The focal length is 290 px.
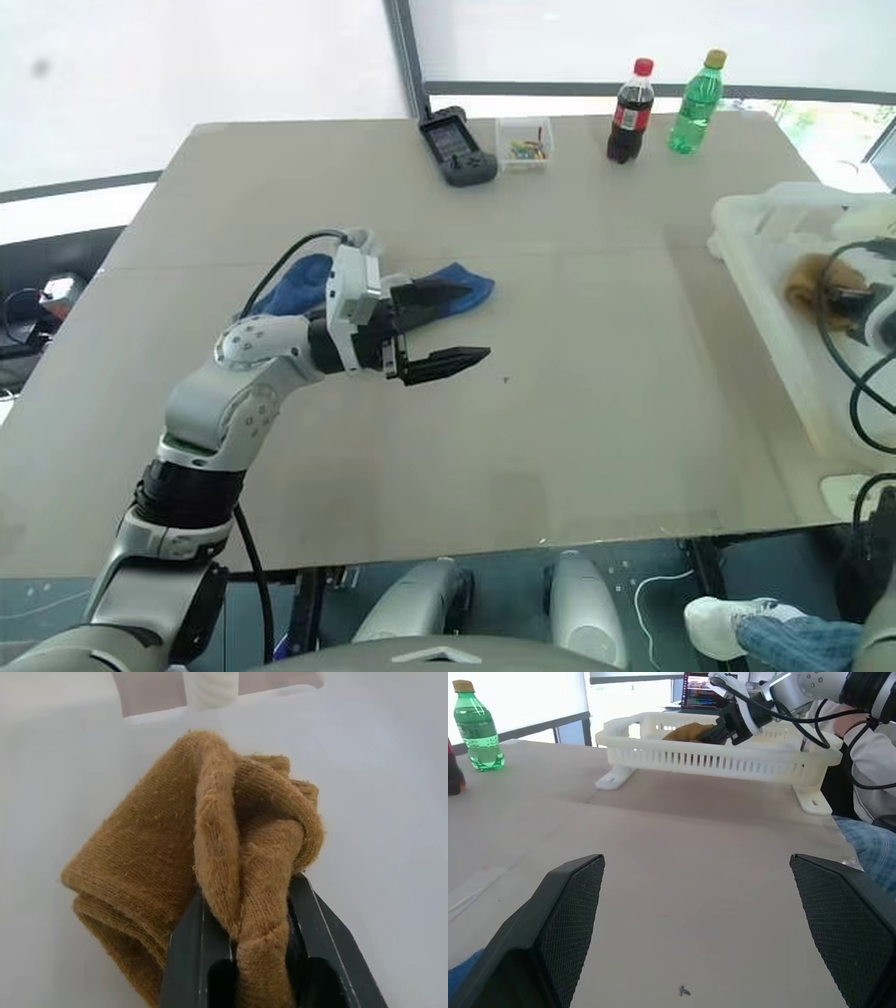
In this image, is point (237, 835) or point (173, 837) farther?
point (173, 837)

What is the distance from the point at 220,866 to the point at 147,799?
0.047 m

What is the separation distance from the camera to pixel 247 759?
0.263 ft

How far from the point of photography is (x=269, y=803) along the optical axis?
77 mm

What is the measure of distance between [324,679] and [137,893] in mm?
194

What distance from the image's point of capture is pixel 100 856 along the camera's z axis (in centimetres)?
8.7

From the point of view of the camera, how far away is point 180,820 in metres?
0.094

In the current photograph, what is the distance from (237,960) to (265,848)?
0.084 ft

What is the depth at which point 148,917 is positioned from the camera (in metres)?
0.078

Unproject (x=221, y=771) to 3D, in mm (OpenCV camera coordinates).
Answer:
(-1, -18, 74)

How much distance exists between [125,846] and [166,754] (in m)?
0.036

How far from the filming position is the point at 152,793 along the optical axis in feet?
0.317

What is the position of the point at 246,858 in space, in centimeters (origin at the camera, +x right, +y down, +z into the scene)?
(0.5, 0.4, 6.6)

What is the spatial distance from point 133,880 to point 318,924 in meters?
0.052

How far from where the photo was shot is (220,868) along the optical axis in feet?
0.206

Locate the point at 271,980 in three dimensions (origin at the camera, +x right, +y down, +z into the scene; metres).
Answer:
(0.009, 0.028, 0.056)

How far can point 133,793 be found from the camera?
0.100 meters

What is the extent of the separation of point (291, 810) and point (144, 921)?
0.163ft

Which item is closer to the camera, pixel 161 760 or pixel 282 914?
pixel 282 914

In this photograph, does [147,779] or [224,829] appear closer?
[224,829]

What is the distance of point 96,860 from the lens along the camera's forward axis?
0.284 feet
